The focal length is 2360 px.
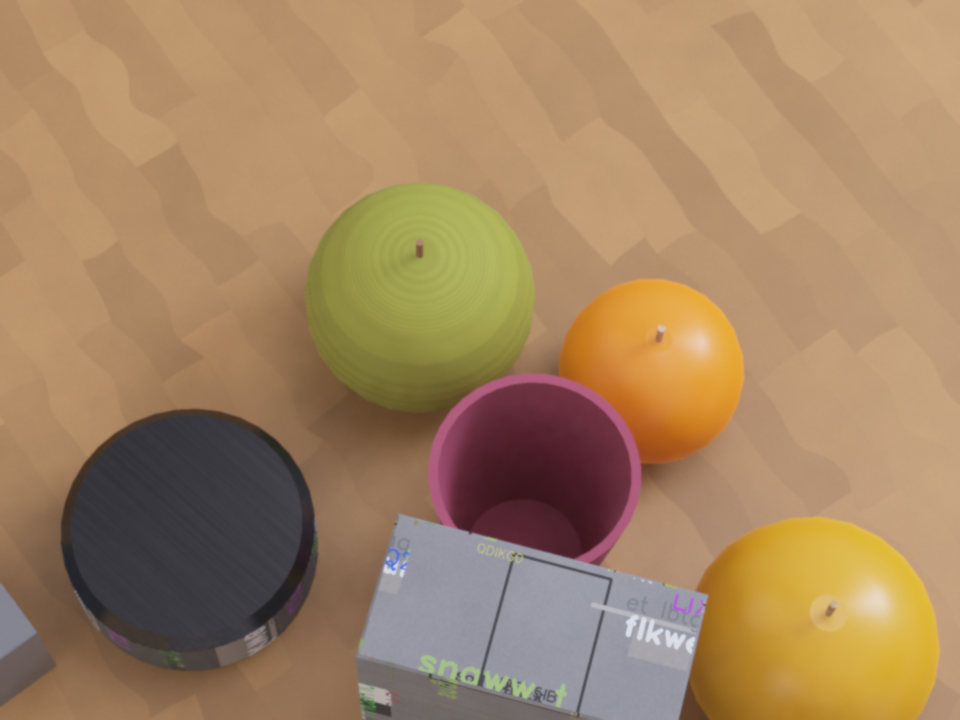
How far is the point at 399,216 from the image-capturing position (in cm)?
79.1

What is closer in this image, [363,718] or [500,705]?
[500,705]

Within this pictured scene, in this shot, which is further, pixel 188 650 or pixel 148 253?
pixel 148 253

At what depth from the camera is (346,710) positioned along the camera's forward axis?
2.630 feet

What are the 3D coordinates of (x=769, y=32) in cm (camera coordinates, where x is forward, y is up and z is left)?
(90.1, 12.5, -11.0)

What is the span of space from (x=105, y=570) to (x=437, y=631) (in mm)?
189

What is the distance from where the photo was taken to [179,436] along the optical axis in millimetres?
799

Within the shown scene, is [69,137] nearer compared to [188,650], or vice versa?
[188,650]

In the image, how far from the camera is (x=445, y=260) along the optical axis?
784 mm

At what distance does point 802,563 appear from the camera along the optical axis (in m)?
0.75

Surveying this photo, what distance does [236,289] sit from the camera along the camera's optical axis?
85.7 cm

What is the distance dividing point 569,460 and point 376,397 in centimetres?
7.0

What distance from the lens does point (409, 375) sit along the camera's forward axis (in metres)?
0.79

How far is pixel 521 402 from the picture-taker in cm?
75.9

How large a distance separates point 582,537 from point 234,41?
23.6 centimetres

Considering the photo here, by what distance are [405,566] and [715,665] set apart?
6.09 inches

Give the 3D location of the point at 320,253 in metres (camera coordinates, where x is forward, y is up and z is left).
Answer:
(0.803, 0.036, 0.054)

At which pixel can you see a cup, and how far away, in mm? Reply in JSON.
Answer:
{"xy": [537, 467], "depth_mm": 802}
